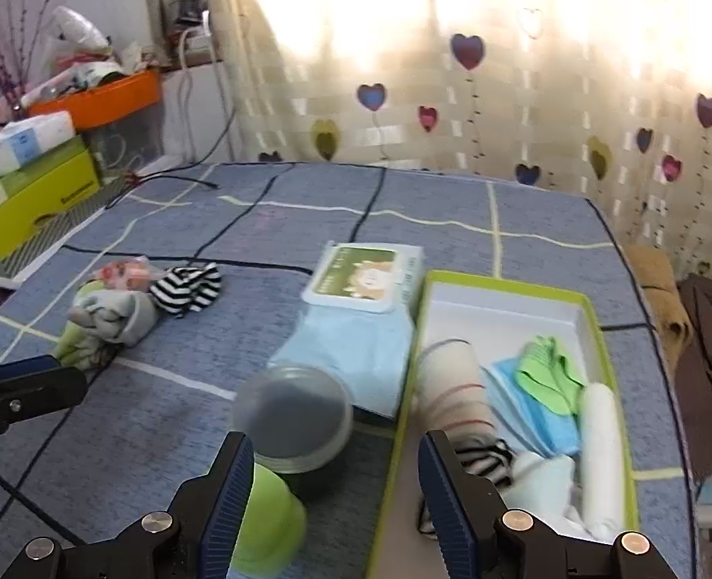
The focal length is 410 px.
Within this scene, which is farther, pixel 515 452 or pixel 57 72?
pixel 57 72

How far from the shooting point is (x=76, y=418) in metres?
0.278

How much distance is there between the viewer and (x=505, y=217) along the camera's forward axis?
0.530 meters

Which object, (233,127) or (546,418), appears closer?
(546,418)

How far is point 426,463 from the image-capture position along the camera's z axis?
10.4 cm

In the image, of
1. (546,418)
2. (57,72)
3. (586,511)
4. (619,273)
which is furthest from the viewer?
(57,72)

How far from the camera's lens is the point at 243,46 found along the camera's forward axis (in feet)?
1.950

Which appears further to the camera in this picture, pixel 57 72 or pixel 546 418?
pixel 57 72

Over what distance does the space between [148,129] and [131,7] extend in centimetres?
30.6

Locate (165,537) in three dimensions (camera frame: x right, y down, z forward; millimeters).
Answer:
(-37, 48, 64)

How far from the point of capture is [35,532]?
0.191m

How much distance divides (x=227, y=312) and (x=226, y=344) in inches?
1.88

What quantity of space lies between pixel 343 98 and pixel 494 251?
36.6 cm

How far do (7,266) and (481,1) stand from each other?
844mm

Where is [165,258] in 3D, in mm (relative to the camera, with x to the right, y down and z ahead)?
(-231, -42, 467)

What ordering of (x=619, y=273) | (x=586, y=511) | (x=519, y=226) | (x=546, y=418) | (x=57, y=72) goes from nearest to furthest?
(x=586, y=511) < (x=546, y=418) < (x=619, y=273) < (x=519, y=226) < (x=57, y=72)

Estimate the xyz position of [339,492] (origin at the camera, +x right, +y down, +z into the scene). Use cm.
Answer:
(-0.9, 12.7, 23.7)

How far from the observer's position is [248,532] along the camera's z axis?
0.164 meters

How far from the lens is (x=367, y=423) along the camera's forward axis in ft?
0.918

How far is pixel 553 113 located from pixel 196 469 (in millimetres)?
694

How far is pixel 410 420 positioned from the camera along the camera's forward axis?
0.832 ft

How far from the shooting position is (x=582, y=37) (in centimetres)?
49.6

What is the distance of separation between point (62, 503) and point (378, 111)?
0.651 m
